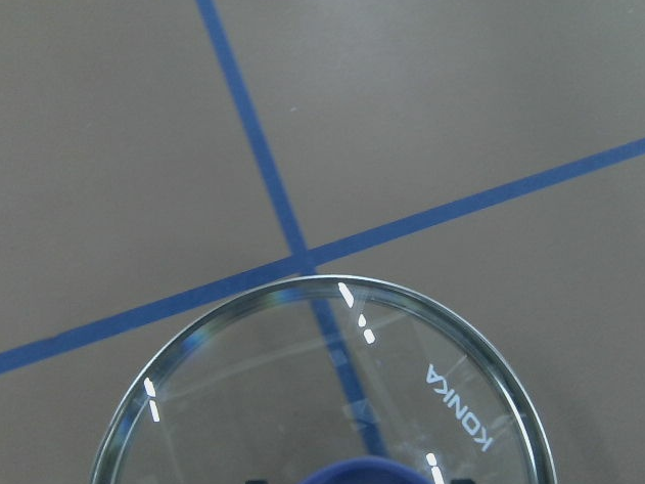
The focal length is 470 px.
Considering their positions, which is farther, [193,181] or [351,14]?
[351,14]

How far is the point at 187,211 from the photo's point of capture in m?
0.263

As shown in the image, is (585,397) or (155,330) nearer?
(155,330)

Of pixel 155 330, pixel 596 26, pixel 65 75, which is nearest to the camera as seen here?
pixel 155 330

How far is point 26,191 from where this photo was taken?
0.832 ft

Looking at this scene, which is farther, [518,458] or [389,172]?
[389,172]

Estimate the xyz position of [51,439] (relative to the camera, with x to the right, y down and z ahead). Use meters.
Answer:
(-0.132, 0.096, 0.230)

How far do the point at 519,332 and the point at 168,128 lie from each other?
23.4 centimetres

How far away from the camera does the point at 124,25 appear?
11.10 inches

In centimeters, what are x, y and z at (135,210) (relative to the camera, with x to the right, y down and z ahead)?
(-10.2, -1.7, 25.9)

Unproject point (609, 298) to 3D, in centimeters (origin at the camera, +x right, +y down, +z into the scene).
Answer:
(17.5, 3.4, 28.8)

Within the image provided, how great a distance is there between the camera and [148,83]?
0.276m

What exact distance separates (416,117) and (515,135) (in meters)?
0.066

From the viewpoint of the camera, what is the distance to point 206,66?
0.284 meters

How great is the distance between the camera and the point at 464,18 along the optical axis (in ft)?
1.038

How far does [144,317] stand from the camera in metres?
0.248

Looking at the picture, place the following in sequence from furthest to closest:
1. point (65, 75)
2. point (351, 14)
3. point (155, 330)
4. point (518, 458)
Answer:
1. point (351, 14)
2. point (65, 75)
3. point (155, 330)
4. point (518, 458)

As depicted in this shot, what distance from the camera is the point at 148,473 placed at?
0.646ft

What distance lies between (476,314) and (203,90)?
206 millimetres

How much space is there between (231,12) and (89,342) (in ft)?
0.685

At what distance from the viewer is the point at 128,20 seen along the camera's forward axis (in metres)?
0.283

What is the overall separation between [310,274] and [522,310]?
127mm

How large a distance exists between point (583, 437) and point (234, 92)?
0.927 feet
